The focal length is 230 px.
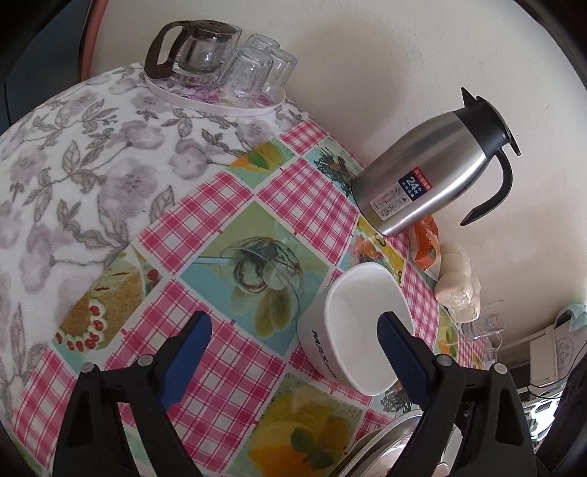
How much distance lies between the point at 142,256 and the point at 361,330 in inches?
9.04

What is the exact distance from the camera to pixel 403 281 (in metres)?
0.33

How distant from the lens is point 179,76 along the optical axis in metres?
0.24

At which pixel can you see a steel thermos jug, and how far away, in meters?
(422,184), 0.257 meters

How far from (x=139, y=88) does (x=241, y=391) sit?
41.7cm

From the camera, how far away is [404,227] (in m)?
0.33

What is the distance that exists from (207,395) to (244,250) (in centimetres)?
13.4

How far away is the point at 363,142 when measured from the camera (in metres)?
0.41

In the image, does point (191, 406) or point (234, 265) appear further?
point (234, 265)

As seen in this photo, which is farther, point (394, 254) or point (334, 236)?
point (394, 254)

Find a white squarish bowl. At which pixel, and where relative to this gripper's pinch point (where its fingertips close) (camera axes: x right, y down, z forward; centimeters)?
(361, 323), offset (7.7, 4.4, 10.3)

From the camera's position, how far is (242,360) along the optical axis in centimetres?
16.7

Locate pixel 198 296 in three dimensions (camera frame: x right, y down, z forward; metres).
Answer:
(-0.076, 0.036, 0.170)

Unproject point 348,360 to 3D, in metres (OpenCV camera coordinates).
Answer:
(0.059, 0.114, 0.213)

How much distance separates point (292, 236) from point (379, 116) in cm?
32.1

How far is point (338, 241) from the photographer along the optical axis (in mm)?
278

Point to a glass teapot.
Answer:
[198, 48]

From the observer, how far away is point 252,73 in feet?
0.81

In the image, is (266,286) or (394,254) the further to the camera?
(394,254)

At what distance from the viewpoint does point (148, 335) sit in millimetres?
136
